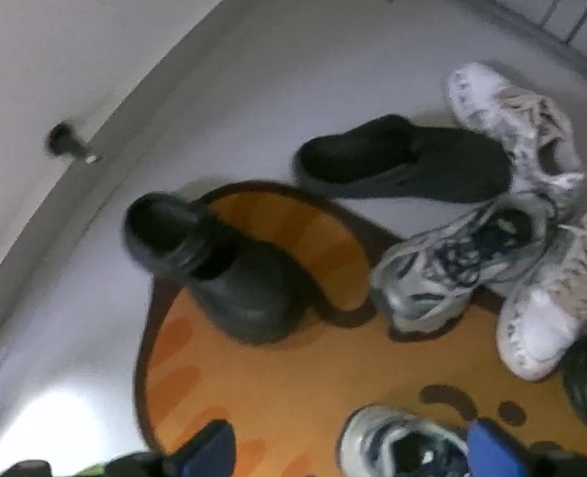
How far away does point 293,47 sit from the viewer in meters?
0.805

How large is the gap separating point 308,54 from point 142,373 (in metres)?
0.540

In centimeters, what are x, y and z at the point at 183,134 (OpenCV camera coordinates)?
(-16.1, -15.4, 73.4)

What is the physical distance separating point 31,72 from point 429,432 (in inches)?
22.74

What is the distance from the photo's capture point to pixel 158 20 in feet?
2.157

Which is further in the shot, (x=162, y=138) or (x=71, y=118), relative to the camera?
(x=162, y=138)

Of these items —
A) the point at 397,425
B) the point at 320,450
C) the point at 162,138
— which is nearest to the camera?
the point at 397,425

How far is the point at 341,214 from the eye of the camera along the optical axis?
2.247 feet

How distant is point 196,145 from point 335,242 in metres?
0.246

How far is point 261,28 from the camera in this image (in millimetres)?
820

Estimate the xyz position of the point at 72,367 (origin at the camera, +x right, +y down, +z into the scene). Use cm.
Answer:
(-28.5, 15.5, 59.9)

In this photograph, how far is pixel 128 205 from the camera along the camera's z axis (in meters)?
0.688

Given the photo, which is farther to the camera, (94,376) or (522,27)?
(522,27)

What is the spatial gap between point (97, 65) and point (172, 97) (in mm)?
173

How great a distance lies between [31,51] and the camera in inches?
19.05

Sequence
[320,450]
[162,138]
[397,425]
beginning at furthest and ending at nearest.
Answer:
[162,138]
[320,450]
[397,425]

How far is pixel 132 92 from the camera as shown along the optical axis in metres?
0.670

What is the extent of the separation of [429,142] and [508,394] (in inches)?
13.24

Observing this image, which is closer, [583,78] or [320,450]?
[320,450]

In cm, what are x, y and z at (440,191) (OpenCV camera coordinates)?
(19.4, -6.5, 66.6)

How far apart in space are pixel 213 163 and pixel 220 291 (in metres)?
0.226

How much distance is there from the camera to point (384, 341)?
62.0cm

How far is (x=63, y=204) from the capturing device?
648 millimetres
